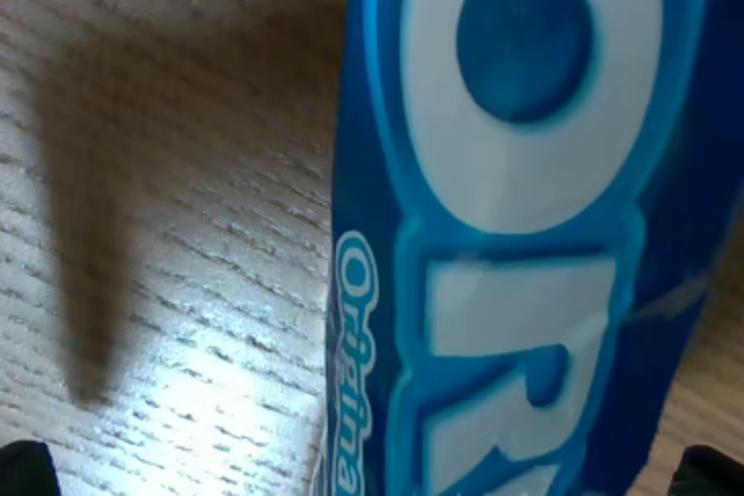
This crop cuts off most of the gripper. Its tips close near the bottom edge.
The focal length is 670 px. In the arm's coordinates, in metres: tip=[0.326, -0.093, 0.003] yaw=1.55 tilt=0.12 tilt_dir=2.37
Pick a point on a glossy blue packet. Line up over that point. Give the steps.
Glossy blue packet: pixel (587, 9)
Spot straight below the gripper: (344, 419)
Gap right in the picture ≈ 0.015 m
Gap up in the picture ≈ 0.064 m
Picture right, in the arm's axes = (cos(yaw), sin(yaw)) = (cos(1.55), sin(1.55)) = (0.021, 1.000)
Picture up, in the arm's axes = (-sin(yaw), cos(yaw)) = (-1.000, 0.021)
Move = gap right * picture right + gap up * picture up = 0.015 * (0.021, 1.000) + 0.064 * (-1.000, 0.021) = (-0.064, 0.016) m
Target = tip + move = (0.326, -0.093) + (-0.064, 0.016) = (0.262, -0.077) m
Length of the move = sqrt((-0.064)^2 + 0.016^2) = 0.066 m
Lined up already (within 0.02 m)? 0.066 >= 0.02, so no
